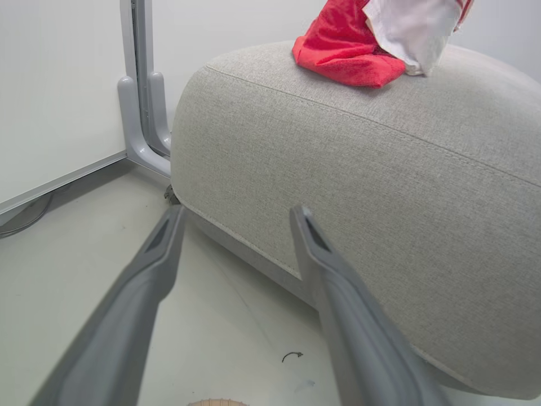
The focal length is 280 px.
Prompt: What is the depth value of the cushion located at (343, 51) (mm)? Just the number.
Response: 305

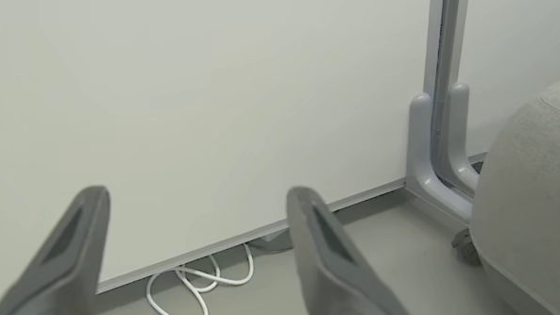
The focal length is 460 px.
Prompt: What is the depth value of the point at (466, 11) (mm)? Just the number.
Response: 800

